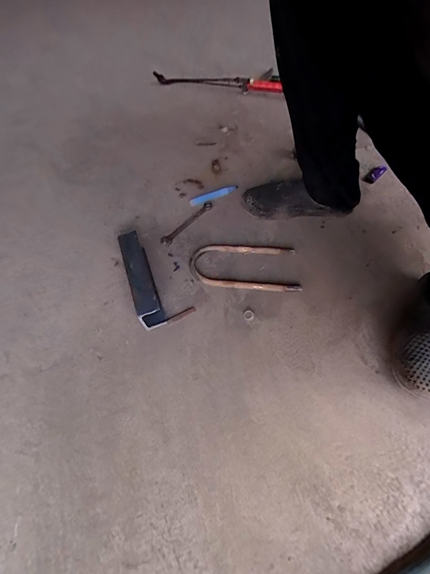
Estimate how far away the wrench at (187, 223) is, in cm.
72.3
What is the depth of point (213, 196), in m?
0.76
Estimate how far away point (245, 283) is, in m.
0.64
